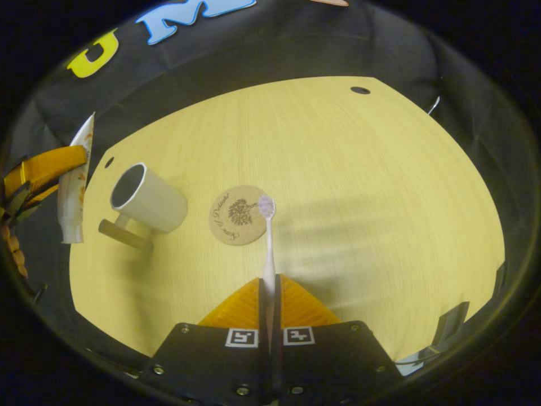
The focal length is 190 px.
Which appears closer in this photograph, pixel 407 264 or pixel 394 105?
pixel 407 264

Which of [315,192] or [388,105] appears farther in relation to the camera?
[388,105]

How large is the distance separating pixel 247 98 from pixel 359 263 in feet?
1.675

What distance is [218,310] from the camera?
89 mm

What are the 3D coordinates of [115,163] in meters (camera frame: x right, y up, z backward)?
(-0.542, 0.180, -0.473)

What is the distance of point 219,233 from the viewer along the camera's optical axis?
0.244 meters

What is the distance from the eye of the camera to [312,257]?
0.206m

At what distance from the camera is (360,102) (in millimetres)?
338

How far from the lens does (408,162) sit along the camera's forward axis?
236mm

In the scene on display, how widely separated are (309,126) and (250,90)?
0.996 ft

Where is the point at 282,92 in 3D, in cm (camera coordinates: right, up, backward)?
(3.5, 34.9, -42.9)

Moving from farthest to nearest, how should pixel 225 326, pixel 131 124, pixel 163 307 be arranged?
1. pixel 131 124
2. pixel 163 307
3. pixel 225 326

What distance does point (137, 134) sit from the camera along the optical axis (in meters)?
0.544

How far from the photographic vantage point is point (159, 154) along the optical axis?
15.40 inches

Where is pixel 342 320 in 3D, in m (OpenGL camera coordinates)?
(0.085, -0.147, -0.159)

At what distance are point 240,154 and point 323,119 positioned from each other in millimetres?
181

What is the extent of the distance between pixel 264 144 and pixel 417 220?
0.284m

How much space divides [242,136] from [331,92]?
27.5cm

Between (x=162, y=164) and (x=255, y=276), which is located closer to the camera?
(x=255, y=276)

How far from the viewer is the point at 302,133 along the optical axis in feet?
1.039

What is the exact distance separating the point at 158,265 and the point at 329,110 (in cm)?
46.0

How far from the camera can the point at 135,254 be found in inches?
10.06

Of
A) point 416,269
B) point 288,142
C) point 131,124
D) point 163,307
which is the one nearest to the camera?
point 416,269
